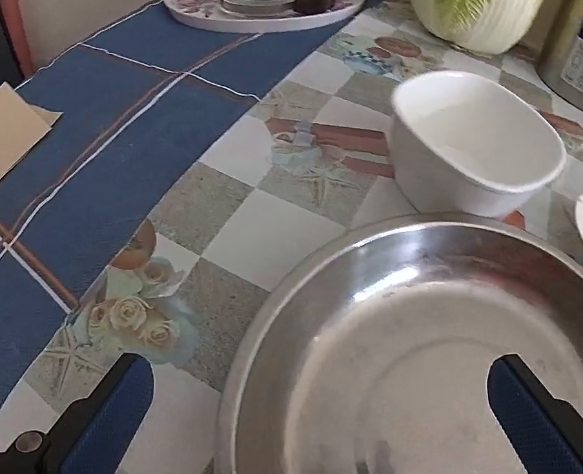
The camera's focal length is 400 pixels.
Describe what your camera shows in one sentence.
Two dark gripper fingertips reach over a table with a checked, shell-and-starfish patterned cloth bordered in blue, where a shiny round metal dish sits near a white bowl, with a pale green object and other items partly visible at the far edge.
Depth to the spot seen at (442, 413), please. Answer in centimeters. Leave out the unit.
17.5
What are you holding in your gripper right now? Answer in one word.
Nothing
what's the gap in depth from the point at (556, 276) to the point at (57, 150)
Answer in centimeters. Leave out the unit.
9.1
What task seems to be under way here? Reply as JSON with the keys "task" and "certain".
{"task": "handling dishes on a table", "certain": false}
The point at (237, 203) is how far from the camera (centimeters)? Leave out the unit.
25.1
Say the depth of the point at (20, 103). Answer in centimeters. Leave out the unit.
29.3
